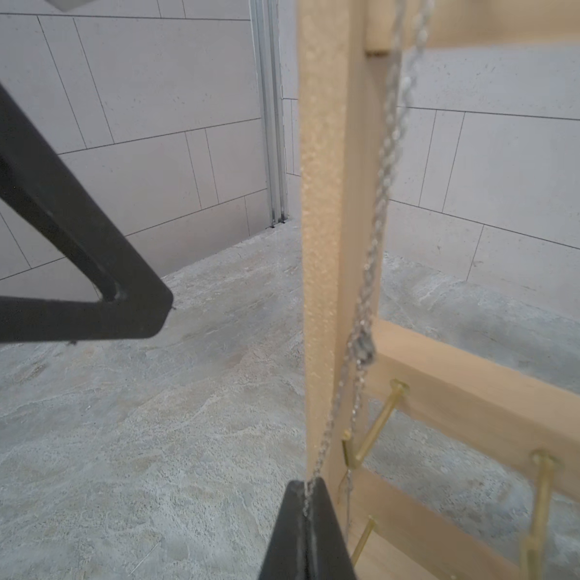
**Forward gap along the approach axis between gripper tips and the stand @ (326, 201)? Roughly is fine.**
19 millimetres

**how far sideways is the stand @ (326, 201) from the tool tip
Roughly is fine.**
5 millimetres right

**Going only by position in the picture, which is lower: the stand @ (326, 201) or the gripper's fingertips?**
the gripper's fingertips

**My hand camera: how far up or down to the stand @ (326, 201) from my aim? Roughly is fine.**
74 millimetres up

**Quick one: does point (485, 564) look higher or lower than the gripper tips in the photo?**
lower

